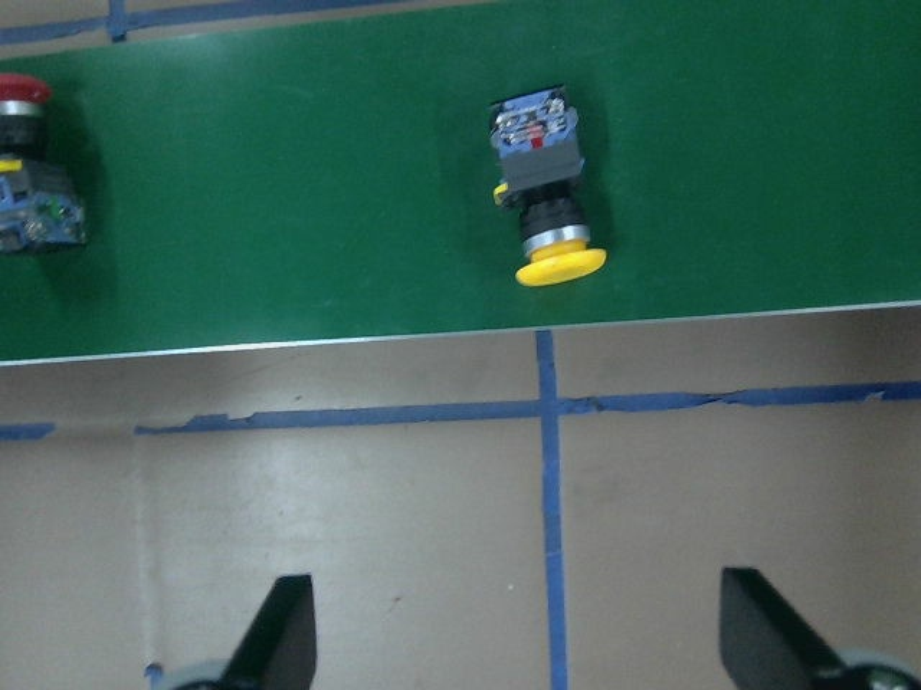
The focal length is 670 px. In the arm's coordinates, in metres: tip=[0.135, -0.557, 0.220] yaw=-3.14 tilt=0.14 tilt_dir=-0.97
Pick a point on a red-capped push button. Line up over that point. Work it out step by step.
Red-capped push button: at (17, 86)
Where the gripper would land: (519, 451)
Offset right in the picture ≈ -0.223 m
Offset up in the picture ≈ 0.182 m
Picture right, in the arm's axes = (cos(yaw), sin(yaw)) = (cos(-3.14), sin(-3.14)) = (-1.000, -0.002)
Picture up, in the arm's axes = (-sin(yaw), cos(yaw)) = (0.002, -1.000)
Move = offset right · picture right + offset up · picture up = -0.223 · (-1.000, -0.002) + 0.182 · (0.002, -1.000) = (0.223, -0.182) m
Target = tip + move = (0.135, -0.557) + (0.223, -0.182) = (0.358, -0.739) m
Length of the move = √(0.223² + (-0.182)²) = 0.288 m
Lined up already (within 0.02 m)? 0.288 ≥ 0.02, so no
